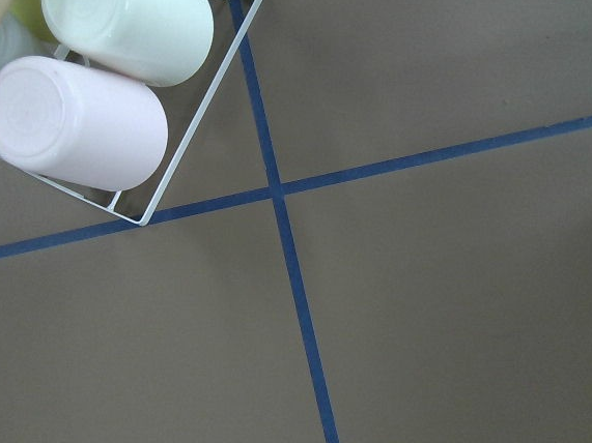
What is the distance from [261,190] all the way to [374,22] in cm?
18.0

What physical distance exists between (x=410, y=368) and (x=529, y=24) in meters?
0.316

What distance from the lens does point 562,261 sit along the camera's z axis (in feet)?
1.306

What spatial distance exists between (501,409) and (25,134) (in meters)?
0.381

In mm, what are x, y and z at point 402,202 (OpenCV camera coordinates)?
(89, -16, 403)

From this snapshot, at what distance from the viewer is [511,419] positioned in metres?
0.380

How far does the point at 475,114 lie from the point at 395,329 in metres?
0.195

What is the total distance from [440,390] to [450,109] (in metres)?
0.233

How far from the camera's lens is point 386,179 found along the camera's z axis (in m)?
0.406

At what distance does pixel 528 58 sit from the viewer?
0.422 metres

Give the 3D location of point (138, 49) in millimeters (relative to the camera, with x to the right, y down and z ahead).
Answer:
(-90, -99, 275)

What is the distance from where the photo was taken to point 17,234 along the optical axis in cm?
39.6

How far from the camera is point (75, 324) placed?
0.386 m

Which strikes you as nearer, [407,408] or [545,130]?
[407,408]

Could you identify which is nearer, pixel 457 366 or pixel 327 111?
pixel 457 366

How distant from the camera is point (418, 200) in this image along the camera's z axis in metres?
0.404

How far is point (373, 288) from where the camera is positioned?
393 millimetres

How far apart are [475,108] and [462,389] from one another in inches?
9.21

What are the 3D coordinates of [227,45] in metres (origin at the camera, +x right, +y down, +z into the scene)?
(-0.060, -0.154, 0.419)

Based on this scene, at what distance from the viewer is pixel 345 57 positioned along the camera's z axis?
0.420m

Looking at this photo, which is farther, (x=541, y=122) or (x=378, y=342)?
(x=541, y=122)
